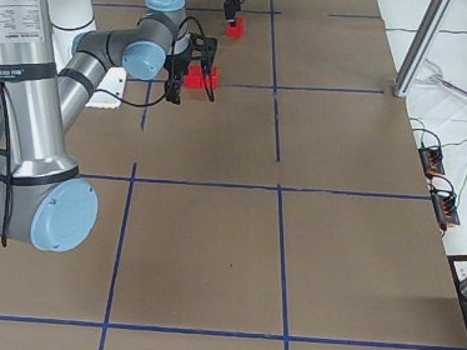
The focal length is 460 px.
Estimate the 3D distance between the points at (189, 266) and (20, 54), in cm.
63.7
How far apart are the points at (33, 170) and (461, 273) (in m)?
1.027
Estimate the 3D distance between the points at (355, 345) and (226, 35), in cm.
110.7
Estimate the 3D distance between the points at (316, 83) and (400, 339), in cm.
83.1
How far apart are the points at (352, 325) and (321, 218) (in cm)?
28.2
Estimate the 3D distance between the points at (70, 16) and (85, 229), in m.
0.753
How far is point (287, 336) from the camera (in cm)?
100.6
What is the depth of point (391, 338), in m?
1.007
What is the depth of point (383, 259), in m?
1.117
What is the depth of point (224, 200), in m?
1.213
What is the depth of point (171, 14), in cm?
91.3
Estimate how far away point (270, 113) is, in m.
1.399
